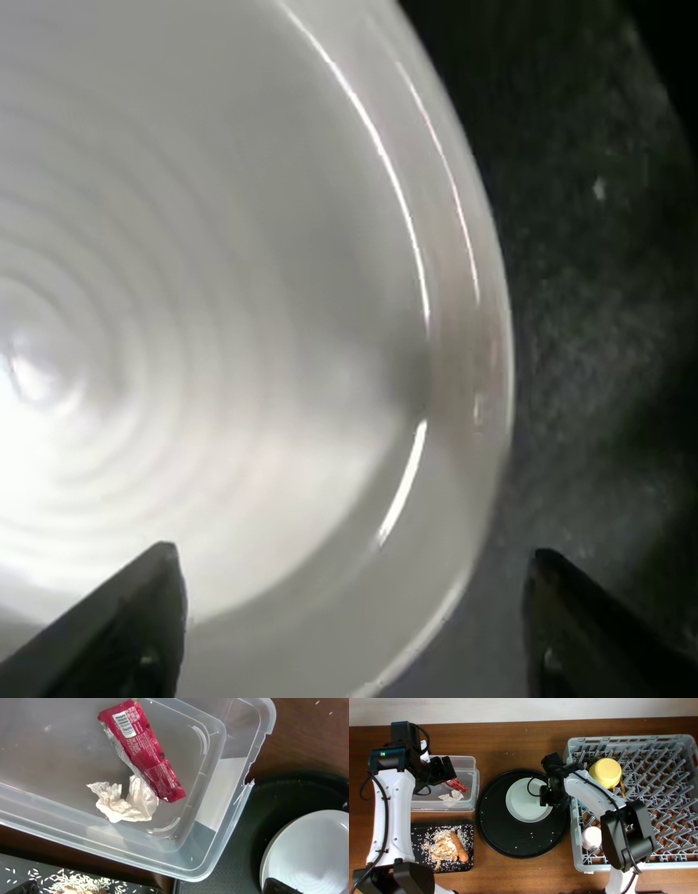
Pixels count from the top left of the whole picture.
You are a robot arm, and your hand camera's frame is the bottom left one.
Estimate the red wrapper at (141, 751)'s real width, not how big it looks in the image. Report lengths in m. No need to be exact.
roughly 0.04m
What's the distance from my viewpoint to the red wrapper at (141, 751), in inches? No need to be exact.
Looks like 11in.
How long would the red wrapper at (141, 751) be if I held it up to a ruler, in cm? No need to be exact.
Best guess, 13cm.
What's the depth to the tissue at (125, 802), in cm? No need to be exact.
I'd say 27cm.
